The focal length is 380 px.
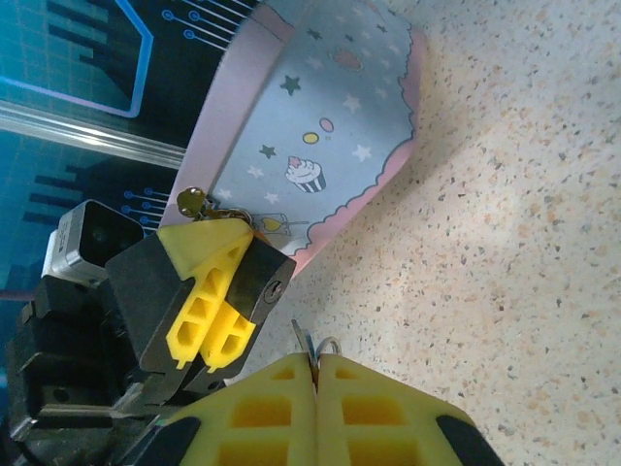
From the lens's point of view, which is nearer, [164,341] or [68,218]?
[164,341]

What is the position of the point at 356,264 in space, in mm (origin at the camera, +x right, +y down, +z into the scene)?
(28, 17, 241)

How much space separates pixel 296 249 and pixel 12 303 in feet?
2.302

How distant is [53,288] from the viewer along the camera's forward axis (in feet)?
0.541

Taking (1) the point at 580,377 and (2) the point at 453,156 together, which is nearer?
(1) the point at 580,377

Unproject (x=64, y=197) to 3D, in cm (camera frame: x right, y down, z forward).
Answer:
(-50.3, -8.0, 76.6)

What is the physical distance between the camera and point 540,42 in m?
0.152

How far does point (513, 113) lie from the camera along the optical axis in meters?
0.157

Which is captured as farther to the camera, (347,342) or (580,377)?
(347,342)

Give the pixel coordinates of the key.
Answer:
[303, 339]

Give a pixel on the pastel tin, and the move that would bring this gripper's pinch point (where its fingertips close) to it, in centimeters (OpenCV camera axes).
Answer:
(320, 117), offset (0.2, -8.0, 5.3)

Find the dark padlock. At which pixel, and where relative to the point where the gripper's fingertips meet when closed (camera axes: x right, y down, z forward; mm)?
(263, 280), offset (-21, -17, 64)

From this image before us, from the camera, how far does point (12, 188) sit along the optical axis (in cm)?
72.6

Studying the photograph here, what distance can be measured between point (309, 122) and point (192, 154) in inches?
1.97

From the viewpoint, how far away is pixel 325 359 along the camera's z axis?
0.287 feet

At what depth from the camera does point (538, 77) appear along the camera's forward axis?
0.492 feet

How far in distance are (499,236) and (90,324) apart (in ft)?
0.585

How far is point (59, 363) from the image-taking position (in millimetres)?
145

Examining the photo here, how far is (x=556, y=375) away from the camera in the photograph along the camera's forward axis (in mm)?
126
